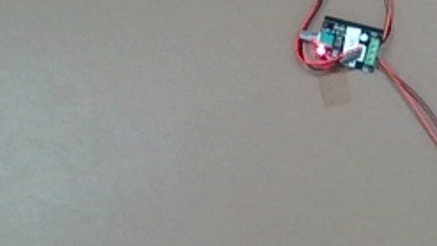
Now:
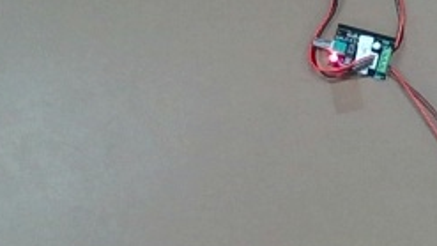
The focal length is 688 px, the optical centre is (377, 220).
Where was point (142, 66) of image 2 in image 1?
[126, 62]
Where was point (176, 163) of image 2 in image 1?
[162, 160]
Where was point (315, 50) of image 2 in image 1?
[302, 43]
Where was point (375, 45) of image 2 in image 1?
[363, 37]
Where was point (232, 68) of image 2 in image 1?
[218, 62]
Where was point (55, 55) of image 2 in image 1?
[38, 52]
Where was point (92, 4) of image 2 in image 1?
out of view
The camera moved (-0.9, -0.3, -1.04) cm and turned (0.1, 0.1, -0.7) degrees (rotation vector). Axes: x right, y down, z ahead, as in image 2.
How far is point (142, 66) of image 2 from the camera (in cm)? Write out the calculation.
Same point in image 1: (126, 62)
Lens distortion: small
Corrected for the turn = (126, 62) rotated by (-0.1, -0.1, 0.7) degrees = (127, 60)
Disparity in x = 127 − 142 = -15 px
Pixels from centre = 127 − 377 = -250 px
Depth = (focal length × move right − pixels from centre × move ahead) / disparity = (688 × (-0.9) − (-250) × (-1.04)) / (-15) = (-619.2 − 260) / (-15) = -879.2 / (-15) = 58.6 cm
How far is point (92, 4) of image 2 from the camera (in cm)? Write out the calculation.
Same point in image 1: out of view, so can't triangulate
Estimated depth ≈ 57.7 cm
